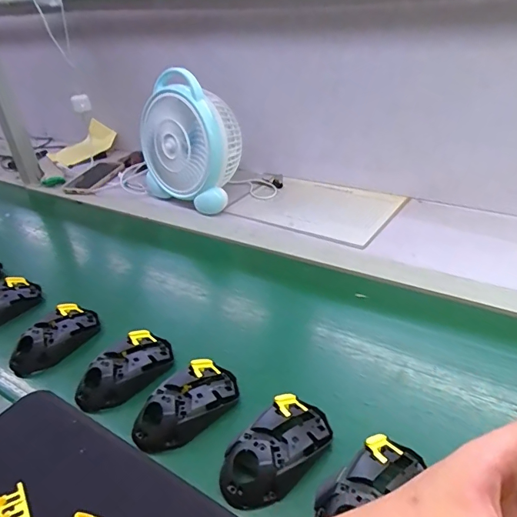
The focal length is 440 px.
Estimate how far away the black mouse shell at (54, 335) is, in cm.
56.6
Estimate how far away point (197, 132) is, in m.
0.824
